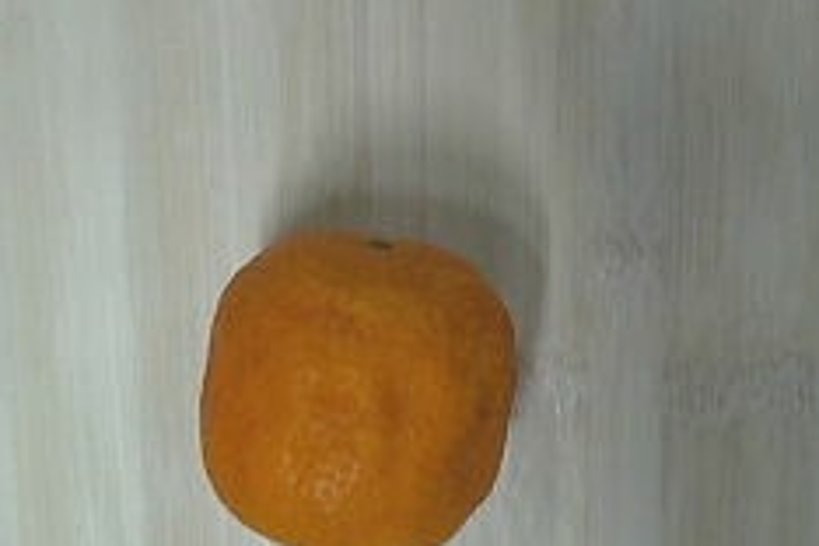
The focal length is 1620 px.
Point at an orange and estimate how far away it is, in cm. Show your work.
Pixel: (365, 397)
Opposite edges: (203, 372), (510, 423)
Size in pixels = √((510 - 203)² + (423 - 372)²) = 311 px
Real size ≈ 7.0 cm
Depth = focal length · real size / size in pixels = 1620 · 7.0 / 311 = 36.5 cm
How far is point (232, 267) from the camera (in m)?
0.403
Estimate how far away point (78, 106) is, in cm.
39.3
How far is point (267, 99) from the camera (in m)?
0.392
